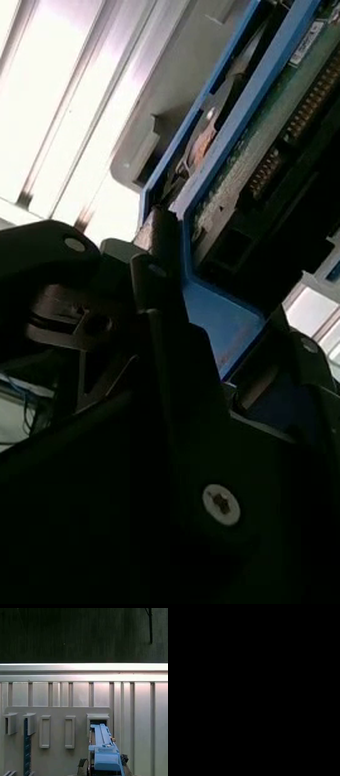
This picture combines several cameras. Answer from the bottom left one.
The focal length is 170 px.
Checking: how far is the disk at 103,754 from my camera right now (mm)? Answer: 126 mm
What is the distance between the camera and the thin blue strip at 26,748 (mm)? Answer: 309 mm
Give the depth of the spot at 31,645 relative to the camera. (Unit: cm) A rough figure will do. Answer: 117 cm
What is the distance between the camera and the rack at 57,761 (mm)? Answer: 323 mm
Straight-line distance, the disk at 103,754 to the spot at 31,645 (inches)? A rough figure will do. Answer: 46 in
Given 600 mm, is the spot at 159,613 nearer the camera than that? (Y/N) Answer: N
